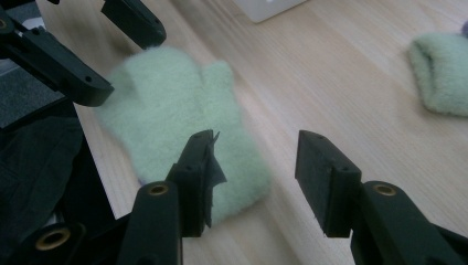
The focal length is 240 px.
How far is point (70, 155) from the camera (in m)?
0.232
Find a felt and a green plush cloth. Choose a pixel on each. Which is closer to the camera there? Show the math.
Felt: pixel (171, 102), depth ≈ 11.7 cm
Green plush cloth: pixel (437, 49), depth ≈ 14.5 cm
Depths: 11.7 < 14.5
Closer to the camera: felt
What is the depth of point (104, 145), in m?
0.153
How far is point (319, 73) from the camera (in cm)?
16.3
